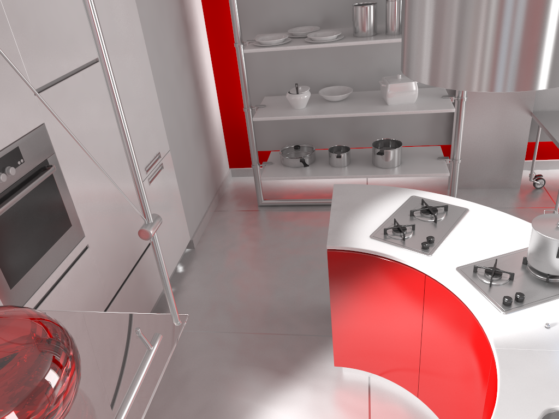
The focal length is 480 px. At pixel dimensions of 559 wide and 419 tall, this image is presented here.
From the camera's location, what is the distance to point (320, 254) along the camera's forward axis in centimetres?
365

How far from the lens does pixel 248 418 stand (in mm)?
2480

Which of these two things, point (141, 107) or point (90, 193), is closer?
point (90, 193)

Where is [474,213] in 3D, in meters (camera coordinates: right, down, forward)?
(0.93, 0.02, 2.31)

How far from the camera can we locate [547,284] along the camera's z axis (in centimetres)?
183

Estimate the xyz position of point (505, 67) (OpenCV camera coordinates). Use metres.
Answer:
(0.67, -0.42, 1.42)

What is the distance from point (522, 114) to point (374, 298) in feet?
8.19

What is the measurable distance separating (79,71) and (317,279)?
199 cm

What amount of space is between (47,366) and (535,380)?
1432 millimetres

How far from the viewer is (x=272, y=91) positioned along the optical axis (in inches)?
164

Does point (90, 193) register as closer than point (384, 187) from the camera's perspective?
Yes

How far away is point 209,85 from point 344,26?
1307 millimetres

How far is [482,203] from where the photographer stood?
4.05 metres

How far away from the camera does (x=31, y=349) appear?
55 centimetres

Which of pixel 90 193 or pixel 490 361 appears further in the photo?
pixel 90 193

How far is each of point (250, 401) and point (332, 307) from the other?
2.29 feet

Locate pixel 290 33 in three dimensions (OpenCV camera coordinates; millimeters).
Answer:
(87, -1366, 3744)

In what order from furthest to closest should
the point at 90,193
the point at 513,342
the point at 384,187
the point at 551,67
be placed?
1. the point at 384,187
2. the point at 90,193
3. the point at 513,342
4. the point at 551,67

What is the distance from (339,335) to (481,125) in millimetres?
2419

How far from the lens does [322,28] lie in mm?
3839

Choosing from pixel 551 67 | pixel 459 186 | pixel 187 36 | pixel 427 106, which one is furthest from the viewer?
pixel 459 186

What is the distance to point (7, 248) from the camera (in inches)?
74.6

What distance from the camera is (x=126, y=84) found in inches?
112
